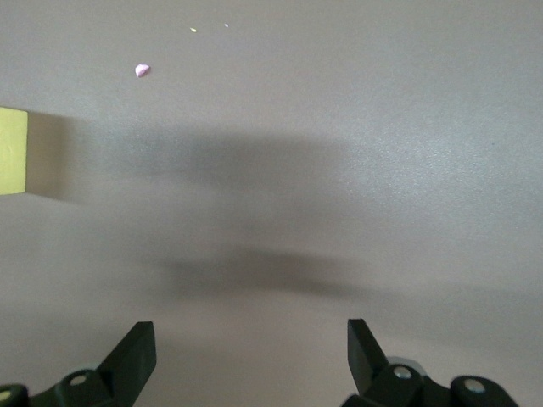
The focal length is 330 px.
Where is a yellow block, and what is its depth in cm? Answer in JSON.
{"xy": [13, 120], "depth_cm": 24.0}
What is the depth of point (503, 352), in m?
0.22
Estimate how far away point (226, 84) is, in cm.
22.3
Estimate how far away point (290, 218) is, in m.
0.23
